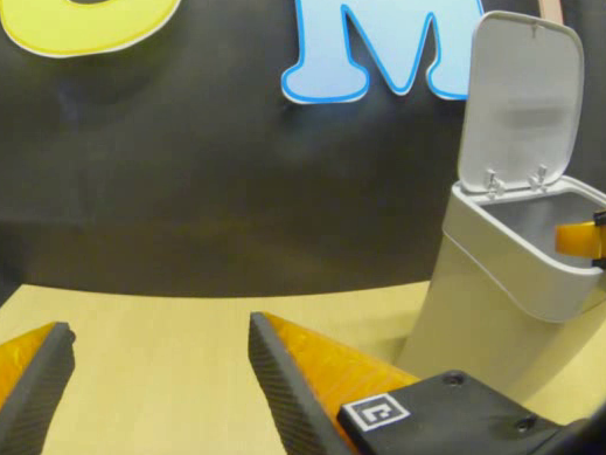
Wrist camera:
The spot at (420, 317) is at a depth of 0.444 meters.
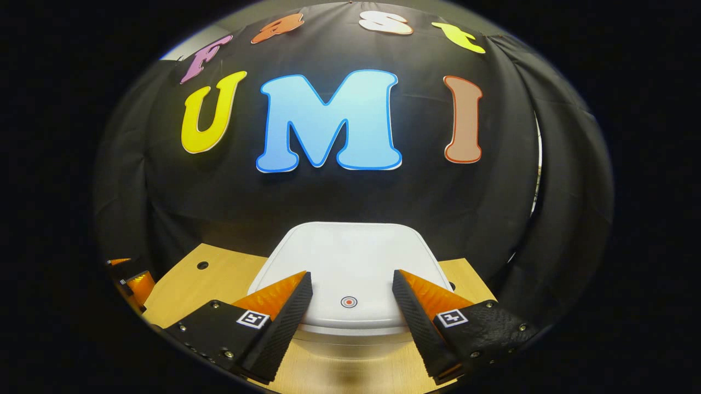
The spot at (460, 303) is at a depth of 0.075 meters.
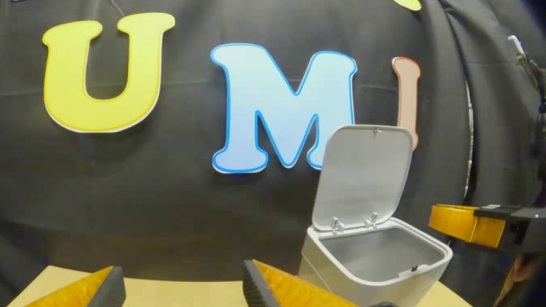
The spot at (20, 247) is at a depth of 0.409 meters.
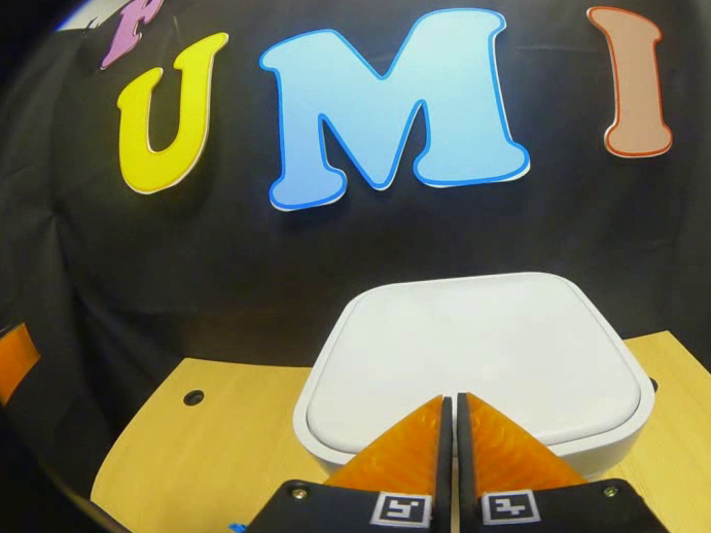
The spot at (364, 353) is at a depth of 0.212 meters.
